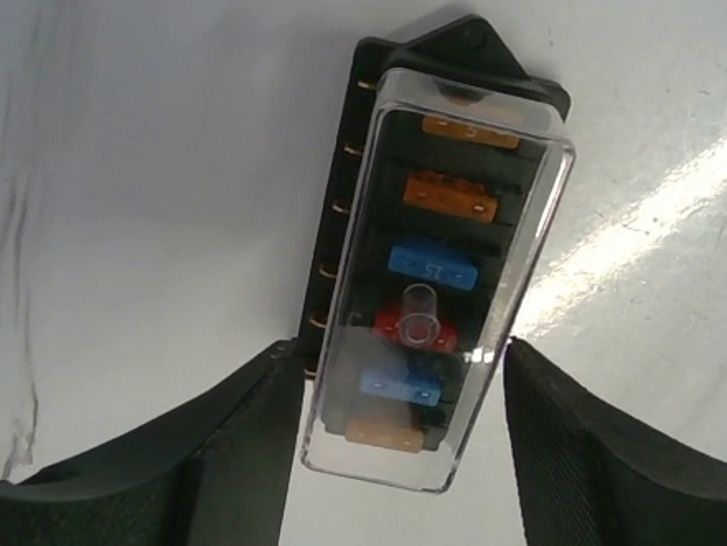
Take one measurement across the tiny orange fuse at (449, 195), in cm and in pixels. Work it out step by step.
Actual size ≈ 1.9 cm
Edges: (406, 184), (497, 207)
Size in pixels = √((497 - 406)² + (207 - 184)²) = 94 px
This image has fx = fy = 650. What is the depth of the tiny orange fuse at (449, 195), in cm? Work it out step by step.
Distance = focal length × actual size / size in pixels = 650 × 1.9 / 94 = 13.1 cm
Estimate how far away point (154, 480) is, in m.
0.069
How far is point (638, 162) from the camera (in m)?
0.168
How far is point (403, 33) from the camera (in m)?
0.153
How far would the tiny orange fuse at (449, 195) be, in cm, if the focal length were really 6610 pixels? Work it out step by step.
Distance = focal length × actual size / size in pixels = 6610 × 1.9 / 94 = 133.6 cm
